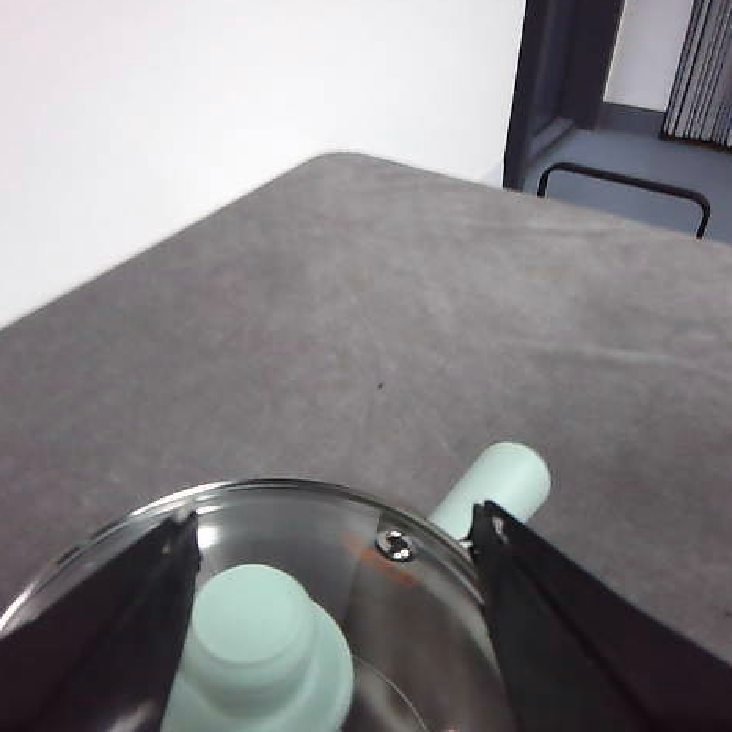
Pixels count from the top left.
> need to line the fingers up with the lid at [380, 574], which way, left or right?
Right, judging by the image.
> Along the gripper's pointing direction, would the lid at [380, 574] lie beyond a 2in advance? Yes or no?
yes
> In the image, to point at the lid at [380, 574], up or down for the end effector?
In the picture, down.
